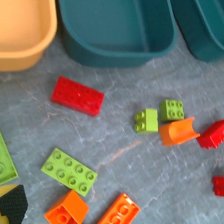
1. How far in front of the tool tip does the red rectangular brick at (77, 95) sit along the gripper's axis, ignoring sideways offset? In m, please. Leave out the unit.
0.190
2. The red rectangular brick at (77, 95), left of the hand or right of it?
left
